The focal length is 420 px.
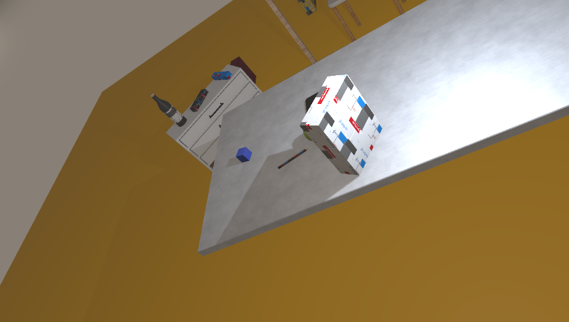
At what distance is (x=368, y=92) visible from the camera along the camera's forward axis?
127.7 cm

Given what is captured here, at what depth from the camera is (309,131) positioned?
101.5 centimetres

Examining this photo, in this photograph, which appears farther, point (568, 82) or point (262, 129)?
point (262, 129)

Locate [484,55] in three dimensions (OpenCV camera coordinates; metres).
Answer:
(0.519, -0.274, 1.085)

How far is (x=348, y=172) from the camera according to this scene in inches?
43.57

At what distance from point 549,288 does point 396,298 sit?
0.58 m

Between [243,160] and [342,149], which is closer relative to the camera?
[342,149]

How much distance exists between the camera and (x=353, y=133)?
1.06m

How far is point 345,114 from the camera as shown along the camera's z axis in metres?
1.03

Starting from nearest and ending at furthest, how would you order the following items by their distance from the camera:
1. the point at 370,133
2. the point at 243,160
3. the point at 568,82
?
the point at 568,82, the point at 370,133, the point at 243,160

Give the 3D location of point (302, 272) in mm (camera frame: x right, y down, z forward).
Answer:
(95, 592, 2234)

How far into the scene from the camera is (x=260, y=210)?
1.24 m

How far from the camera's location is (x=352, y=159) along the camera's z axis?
41.86 inches

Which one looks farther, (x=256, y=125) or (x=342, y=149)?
(x=256, y=125)

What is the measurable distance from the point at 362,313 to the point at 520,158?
3.275 feet

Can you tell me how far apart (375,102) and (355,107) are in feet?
0.63

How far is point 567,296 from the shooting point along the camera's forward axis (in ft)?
4.85

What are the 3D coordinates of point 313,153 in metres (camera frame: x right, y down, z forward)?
(0.085, -0.021, 1.254)

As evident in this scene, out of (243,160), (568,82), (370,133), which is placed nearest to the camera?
(568,82)

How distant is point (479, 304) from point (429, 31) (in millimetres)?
1062

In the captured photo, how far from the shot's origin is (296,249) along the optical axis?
7.711 feet

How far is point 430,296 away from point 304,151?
0.94m

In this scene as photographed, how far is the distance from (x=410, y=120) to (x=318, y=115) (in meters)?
0.27
